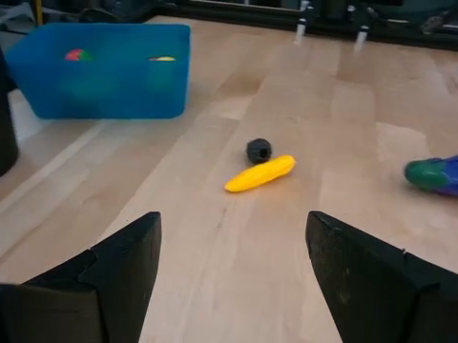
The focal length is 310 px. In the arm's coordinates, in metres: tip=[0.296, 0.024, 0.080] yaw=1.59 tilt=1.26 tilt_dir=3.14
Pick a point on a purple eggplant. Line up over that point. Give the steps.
Purple eggplant: at (455, 171)
Spot straight below the gripper: (209, 342)
Error right in the picture ≈ 0.188 m
Error up in the picture ≈ 0.109 m
Picture right, in the arm's axes = (cos(yaw), sin(yaw)) = (cos(1.59), sin(1.59)) = (-0.019, 1.000)
Picture up, in the arm's axes = (-sin(yaw), cos(yaw)) = (-1.000, -0.019)
Move = error right * picture right + error up * picture up = 0.188 * (-0.019, 1.000) + 0.109 * (-1.000, -0.019) = (-0.113, 0.186) m
New position = tip + move = (0.296, 0.024) + (-0.113, 0.186) = (0.183, 0.210) m
Distance to move = sqrt((-0.113)^2 + 0.186^2) = 0.218 m
Lined up before the move (within 0.02 m)? 0.218 >= 0.02, so no
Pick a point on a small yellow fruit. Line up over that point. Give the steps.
Small yellow fruit: at (260, 173)
Spot straight below the gripper: (209, 342)
Error right in the picture ≈ 0.043 m
Error up in the picture ≈ 0.123 m
Picture right, in the arm's axes = (cos(yaw), sin(yaw)) = (cos(1.59), sin(1.59)) = (-0.019, 1.000)
Picture up, in the arm's axes = (-sin(yaw), cos(yaw)) = (-1.000, -0.019)
Move = error right * picture right + error up * picture up = 0.043 * (-0.019, 1.000) + 0.123 * (-1.000, -0.019) = (-0.124, 0.041) m
New position = tip + move = (0.296, 0.024) + (-0.124, 0.041) = (0.172, 0.065) m
Distance to move = sqrt((-0.124)^2 + 0.041^2) = 0.131 m
Lined up before the move (within 0.02 m)? 0.131 >= 0.02, so no
